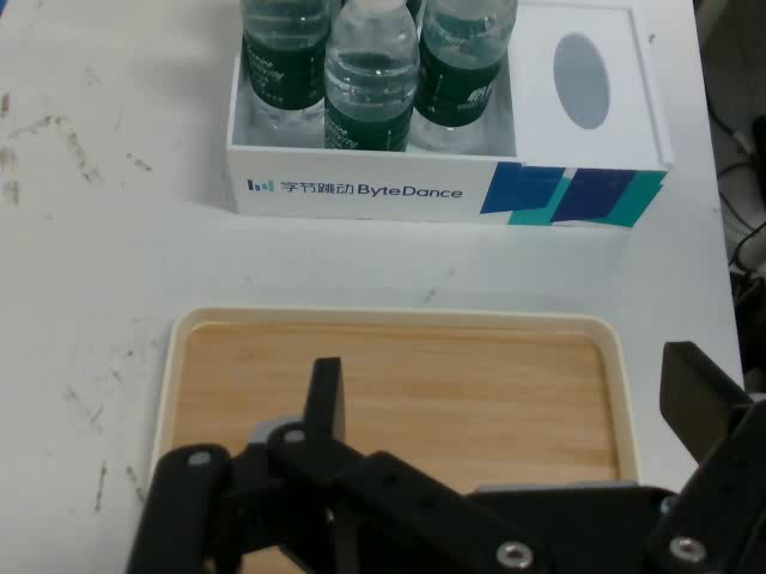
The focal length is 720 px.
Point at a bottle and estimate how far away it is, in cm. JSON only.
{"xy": [374, 54], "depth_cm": 41.9}
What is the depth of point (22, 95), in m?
0.564
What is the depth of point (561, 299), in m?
0.526
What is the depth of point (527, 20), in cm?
53.6
